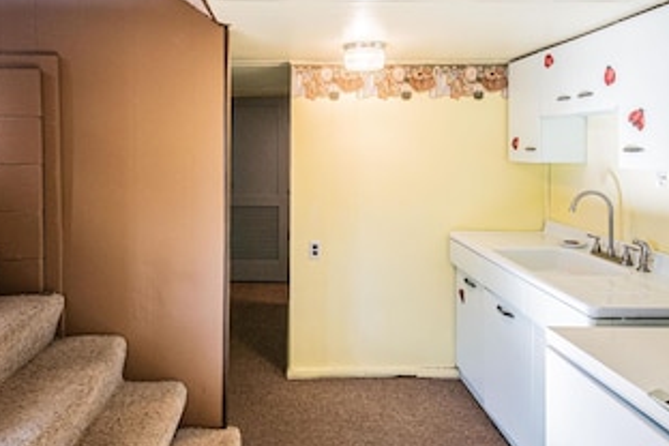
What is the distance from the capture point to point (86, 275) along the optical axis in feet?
8.21

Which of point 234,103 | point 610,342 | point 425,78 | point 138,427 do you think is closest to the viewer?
point 610,342

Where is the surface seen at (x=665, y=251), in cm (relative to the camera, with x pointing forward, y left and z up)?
(244, -141, -10)

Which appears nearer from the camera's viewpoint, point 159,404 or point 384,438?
point 159,404

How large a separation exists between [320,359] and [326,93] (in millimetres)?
1694

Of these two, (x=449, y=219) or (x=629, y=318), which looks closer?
(x=629, y=318)

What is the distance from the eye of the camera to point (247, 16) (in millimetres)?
2106

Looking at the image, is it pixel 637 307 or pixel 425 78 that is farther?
pixel 425 78

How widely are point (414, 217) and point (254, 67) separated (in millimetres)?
1430

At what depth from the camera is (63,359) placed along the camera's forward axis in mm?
2215

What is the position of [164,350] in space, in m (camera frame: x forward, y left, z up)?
(2.61, 0.83, -0.59)

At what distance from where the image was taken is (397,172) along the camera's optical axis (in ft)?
11.2

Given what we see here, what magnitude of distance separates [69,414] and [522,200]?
279 centimetres

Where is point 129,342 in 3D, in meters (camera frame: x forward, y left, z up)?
(2.58, 0.99, -0.55)

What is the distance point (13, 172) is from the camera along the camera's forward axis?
2.34m

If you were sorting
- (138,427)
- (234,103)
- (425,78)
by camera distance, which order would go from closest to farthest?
(138,427)
(425,78)
(234,103)

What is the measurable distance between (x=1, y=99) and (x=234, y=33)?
113cm

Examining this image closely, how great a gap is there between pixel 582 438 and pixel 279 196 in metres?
4.44

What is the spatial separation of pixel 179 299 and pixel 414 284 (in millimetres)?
1581

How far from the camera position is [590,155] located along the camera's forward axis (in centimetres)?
294

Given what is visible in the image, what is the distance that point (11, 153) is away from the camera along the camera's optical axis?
2325mm

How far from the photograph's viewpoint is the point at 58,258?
2.46 metres

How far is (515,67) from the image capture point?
3218mm
